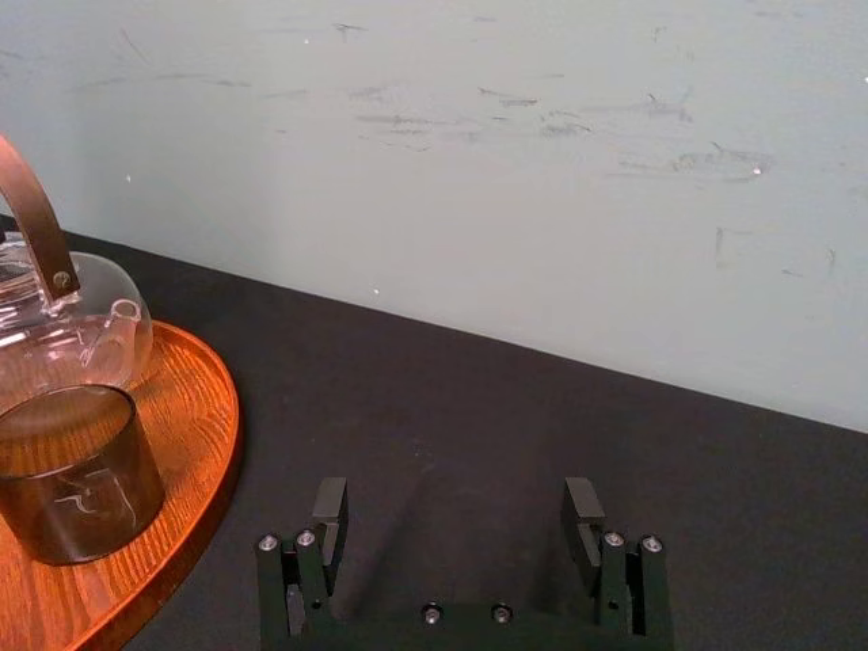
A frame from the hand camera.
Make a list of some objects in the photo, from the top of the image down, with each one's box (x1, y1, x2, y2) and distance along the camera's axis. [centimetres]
- clear glass teapot: [0, 134, 152, 412], 30.8 cm
- round wooden tray: [0, 321, 240, 651], 36.0 cm

